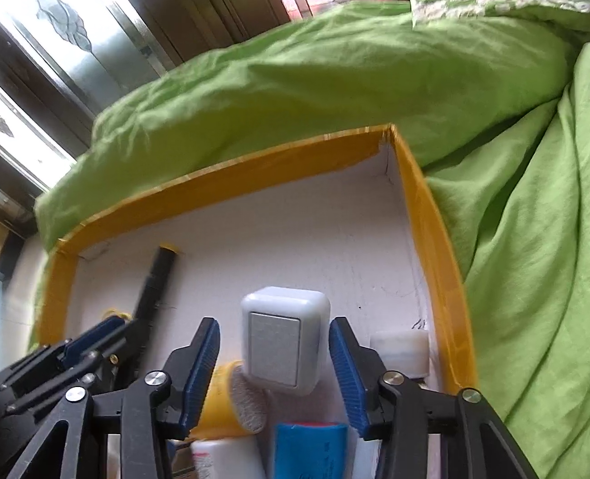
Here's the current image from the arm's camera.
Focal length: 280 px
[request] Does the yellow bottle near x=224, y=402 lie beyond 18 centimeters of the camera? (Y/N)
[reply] N
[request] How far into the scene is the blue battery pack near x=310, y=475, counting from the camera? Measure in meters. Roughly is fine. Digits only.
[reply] 0.09
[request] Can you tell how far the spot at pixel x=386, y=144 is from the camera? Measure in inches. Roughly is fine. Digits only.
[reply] 6
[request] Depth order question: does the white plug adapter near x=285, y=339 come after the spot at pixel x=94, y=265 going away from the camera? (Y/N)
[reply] N
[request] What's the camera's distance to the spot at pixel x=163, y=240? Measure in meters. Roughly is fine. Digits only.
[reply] 0.21
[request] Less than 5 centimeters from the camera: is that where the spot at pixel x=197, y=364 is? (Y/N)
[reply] N
